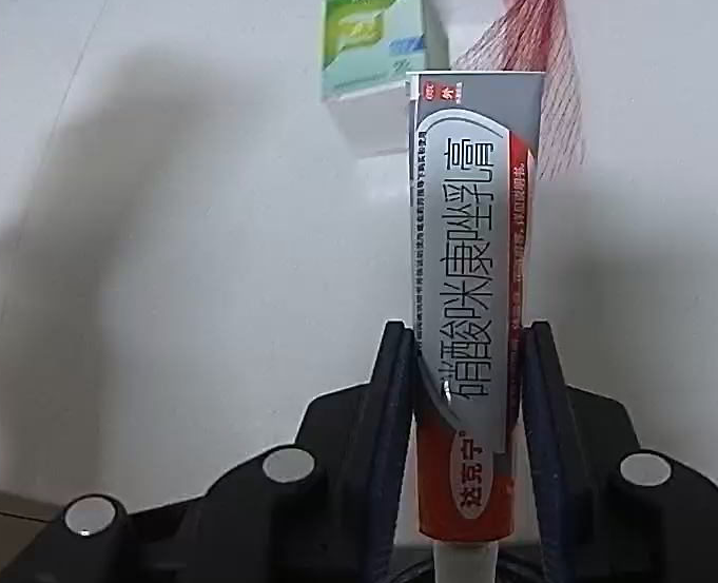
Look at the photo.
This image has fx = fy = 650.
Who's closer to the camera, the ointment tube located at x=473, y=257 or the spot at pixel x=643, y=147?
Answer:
the ointment tube located at x=473, y=257
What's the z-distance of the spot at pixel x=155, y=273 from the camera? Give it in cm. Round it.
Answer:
32 centimeters
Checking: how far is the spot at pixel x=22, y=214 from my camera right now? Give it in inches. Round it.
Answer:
14 inches
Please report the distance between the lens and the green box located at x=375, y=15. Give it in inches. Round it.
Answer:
11 inches
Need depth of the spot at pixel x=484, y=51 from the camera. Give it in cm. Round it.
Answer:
32 centimeters
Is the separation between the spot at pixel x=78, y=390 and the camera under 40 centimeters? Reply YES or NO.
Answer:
YES
